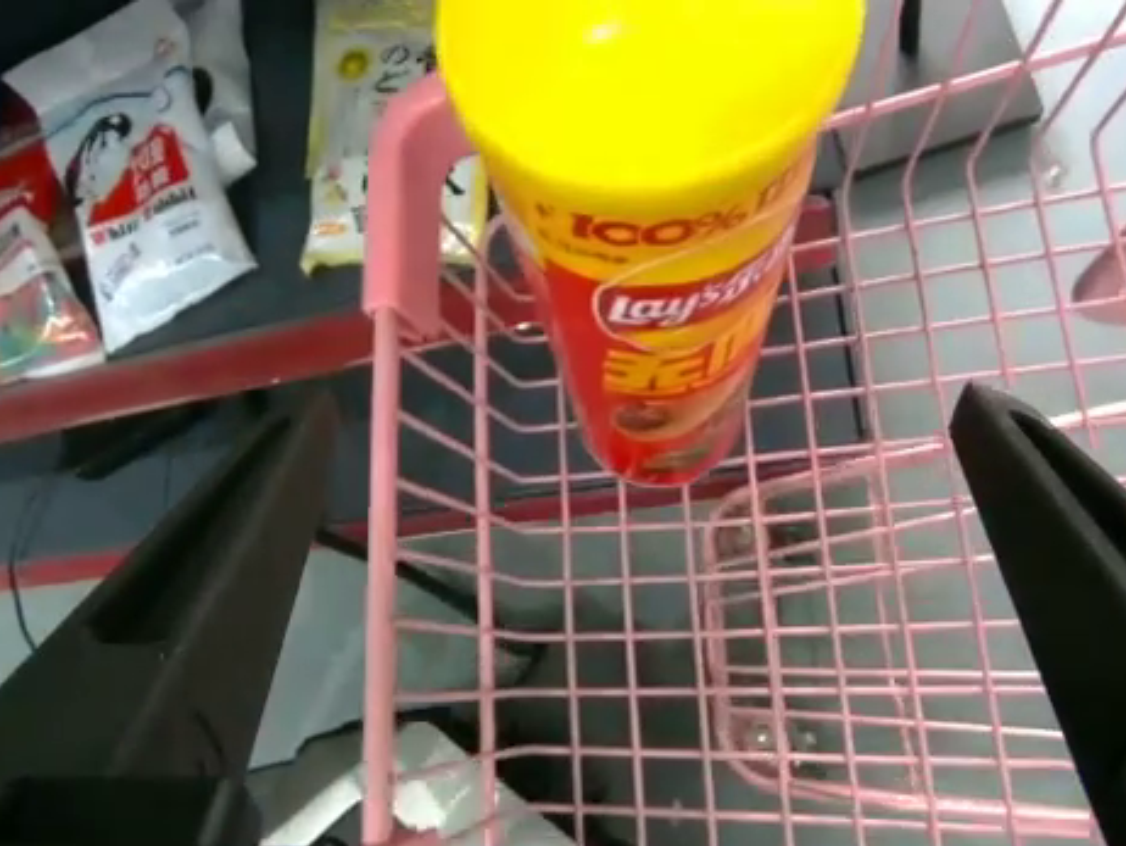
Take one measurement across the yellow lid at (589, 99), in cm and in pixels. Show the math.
Real size: about 6.1 cm
Endpoints: (454, 99), (837, 99)
Apparent size = 837 - 454 = 383 px
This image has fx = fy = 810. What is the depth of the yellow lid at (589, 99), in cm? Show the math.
Distance from the camera = focal length * real size / apparent size = 810 * 6.1 / 383 = 12.9 cm
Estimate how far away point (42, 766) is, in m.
0.065
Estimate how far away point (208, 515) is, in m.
0.096
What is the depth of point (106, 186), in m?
0.553
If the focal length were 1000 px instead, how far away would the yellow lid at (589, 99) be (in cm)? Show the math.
Distance from the camera = focal length * real size / apparent size = 1000 * 6.1 / 383 = 15.9 cm
